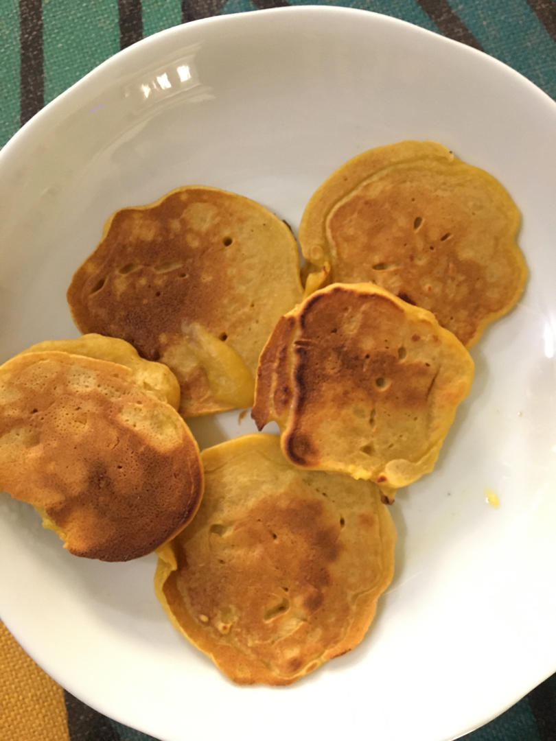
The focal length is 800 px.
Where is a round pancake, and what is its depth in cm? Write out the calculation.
Position in the image: (275, 563)
Endpoints: (228, 674), (317, 472)
Apparent size = √((317 - 228)² + (674 - 472)²) = 221 px
True size ≈ 7.5 cm
Distance = focal length · true size / apparent size = 800 · 7.5 / 221 = 27.1 cm
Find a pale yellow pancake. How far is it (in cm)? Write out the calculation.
Position in the image: (192, 289)
Endpoints: (96, 248), (274, 323)
Apparent size = √((274 - 96)² + (323 - 248)²) = 193 px
True size ≈ 6.6 cm
Distance = focal length · true size / apparent size = 800 · 6.6 / 193 = 27.4 cm
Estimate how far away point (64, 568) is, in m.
0.278
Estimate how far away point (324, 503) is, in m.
0.272
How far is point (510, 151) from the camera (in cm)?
26.2
